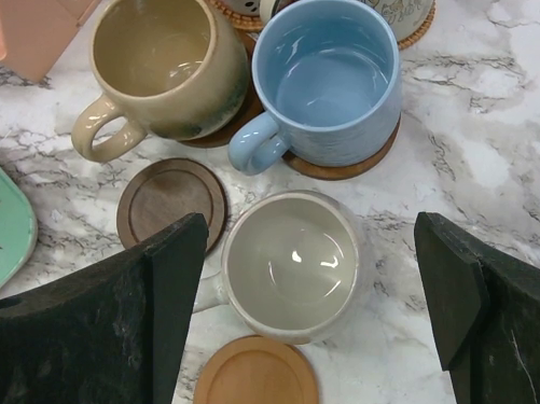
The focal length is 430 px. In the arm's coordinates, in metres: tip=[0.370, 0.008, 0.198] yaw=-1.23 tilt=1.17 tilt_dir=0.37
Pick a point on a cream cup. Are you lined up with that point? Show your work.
Cream cup: pixel (290, 264)
Spot straight below the gripper: (333, 258)
Gap right in the picture ≈ -0.031 m
Gap up in the picture ≈ -0.005 m
Picture right, in the arm's axes = (cos(yaw), sin(yaw)) = (cos(-1.23), sin(-1.23)) = (0.334, -0.942)
Picture up, in the arm's axes = (-sin(yaw), cos(yaw)) = (0.942, 0.334)
Move = gap right × picture right + gap up × picture up = -0.031 × (0.334, -0.942) + (-0.005) × (0.942, 0.334) = (-0.015, 0.028) m
Goal = tip + move = (0.370, 0.008) + (-0.015, 0.028) = (0.355, 0.036) m
Length of the move = √((-0.015)² + 0.028²) = 0.032 m
Lined up (within 0.02 m)? 0.032 ≥ 0.02, so no
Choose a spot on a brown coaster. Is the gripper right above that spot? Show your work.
Brown coaster: pixel (349, 170)
Spot straight below the gripper: (333, 258)
Gap right in the picture ≈ 0.014 m
Gap up in the picture ≈ 0.066 m
Picture right, in the arm's axes = (cos(yaw), sin(yaw)) = (cos(-1.23), sin(-1.23)) = (0.334, -0.942)
Picture up, in the arm's axes = (-sin(yaw), cos(yaw)) = (0.942, 0.334)
Move = gap right × picture right + gap up × picture up = 0.014 × (0.334, -0.942) + 0.066 × (0.942, 0.334) = (0.067, 0.009) m
Goal = tip + move = (0.370, 0.008) + (0.067, 0.009) = (0.437, 0.017) m
Length of the move = √(0.067² + 0.009²) = 0.068 m
Lined up (within 0.02 m)? 0.068 ≥ 0.02, so no
